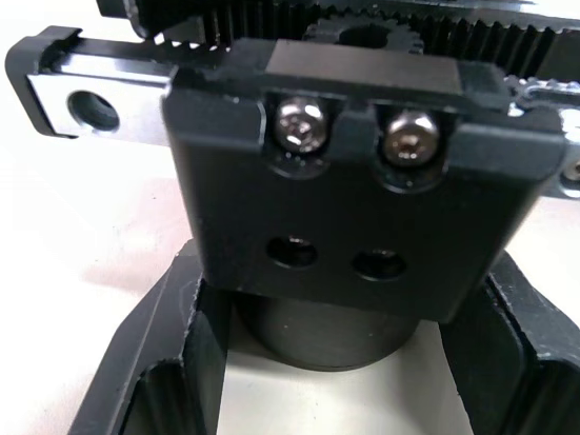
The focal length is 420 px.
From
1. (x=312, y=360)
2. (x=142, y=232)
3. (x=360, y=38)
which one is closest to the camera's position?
(x=360, y=38)

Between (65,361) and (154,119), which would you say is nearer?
(154,119)

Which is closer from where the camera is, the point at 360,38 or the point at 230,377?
the point at 360,38

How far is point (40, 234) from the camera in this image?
0.352 feet

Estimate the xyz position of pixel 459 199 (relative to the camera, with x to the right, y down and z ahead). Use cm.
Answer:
(2.0, -0.2, 4.9)

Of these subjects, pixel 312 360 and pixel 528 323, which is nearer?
pixel 528 323

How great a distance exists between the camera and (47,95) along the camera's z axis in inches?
2.40

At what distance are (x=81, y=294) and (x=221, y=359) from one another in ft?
0.144

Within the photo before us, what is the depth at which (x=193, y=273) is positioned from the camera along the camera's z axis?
0.234ft

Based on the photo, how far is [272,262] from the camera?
0.058 meters

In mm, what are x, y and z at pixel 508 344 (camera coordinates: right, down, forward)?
(33, 19, 62)

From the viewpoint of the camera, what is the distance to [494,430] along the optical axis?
0.215ft

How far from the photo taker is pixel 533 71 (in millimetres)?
65

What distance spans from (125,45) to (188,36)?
0.41 inches

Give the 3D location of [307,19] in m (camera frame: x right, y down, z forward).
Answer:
(0.003, -0.031, 0.065)

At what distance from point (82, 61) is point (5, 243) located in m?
0.068

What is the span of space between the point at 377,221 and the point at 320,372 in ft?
0.153

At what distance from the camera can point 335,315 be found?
0.074 metres

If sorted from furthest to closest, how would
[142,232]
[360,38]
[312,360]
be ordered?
[142,232] → [312,360] → [360,38]

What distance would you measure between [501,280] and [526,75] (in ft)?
0.110

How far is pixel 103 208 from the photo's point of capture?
0.112 m

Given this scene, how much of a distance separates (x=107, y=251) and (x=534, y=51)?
99mm

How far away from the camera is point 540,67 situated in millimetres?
64
